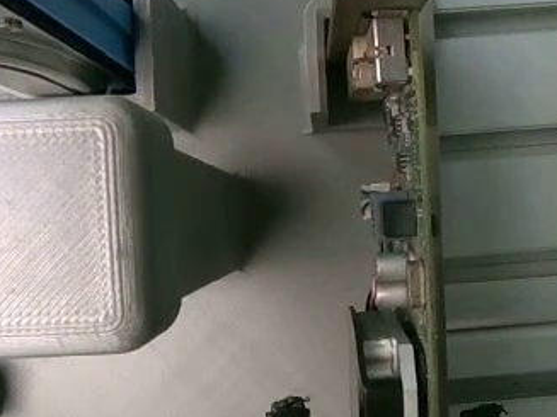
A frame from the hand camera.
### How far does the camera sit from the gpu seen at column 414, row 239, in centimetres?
Approx. 13.8 cm

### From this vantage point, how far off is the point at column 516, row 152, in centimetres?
Approx. 21.1 cm

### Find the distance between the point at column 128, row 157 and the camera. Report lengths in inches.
Approx. 2.9 in

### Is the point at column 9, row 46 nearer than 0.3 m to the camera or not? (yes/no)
Yes

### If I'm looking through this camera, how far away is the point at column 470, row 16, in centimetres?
Approx. 21.3 cm

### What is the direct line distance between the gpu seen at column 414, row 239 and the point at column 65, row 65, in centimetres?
Approx. 8.7 cm

